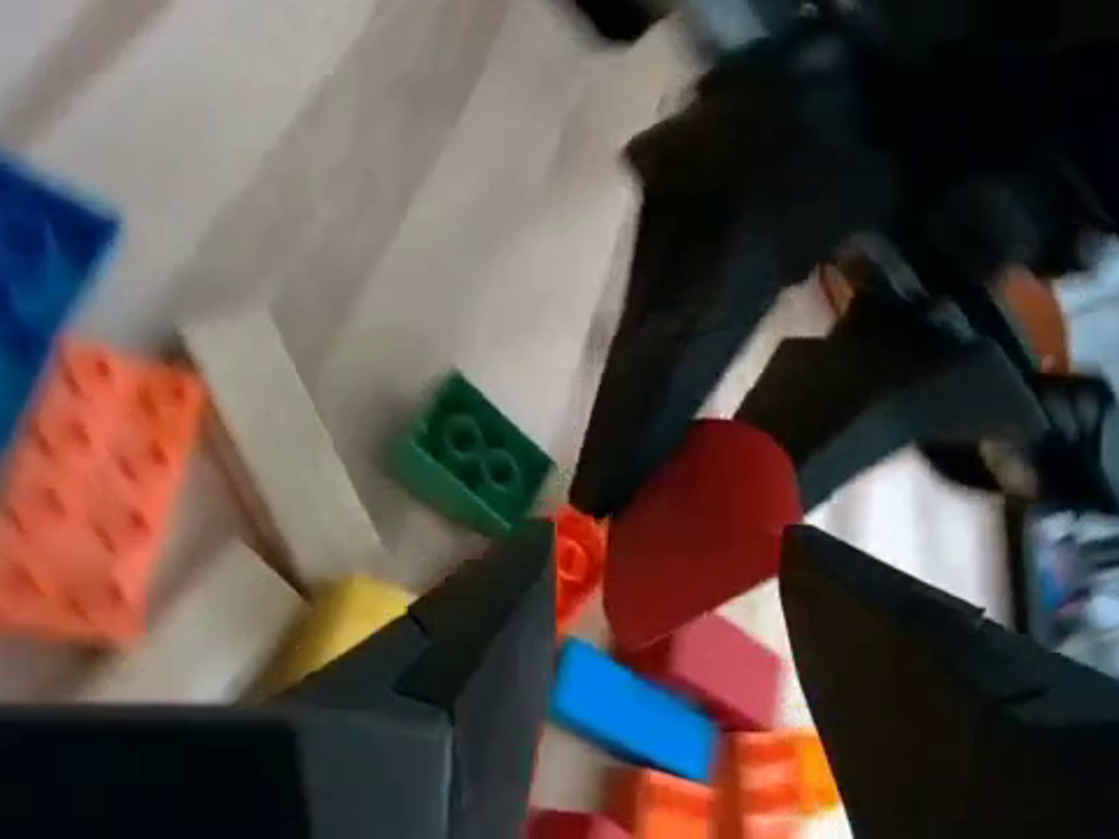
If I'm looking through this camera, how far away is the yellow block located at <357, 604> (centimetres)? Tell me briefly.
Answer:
Depth: 18.6 centimetres.
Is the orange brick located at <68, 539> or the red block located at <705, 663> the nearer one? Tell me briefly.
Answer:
The orange brick.
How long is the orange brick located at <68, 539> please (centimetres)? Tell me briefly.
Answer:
6.2 centimetres, roughly.
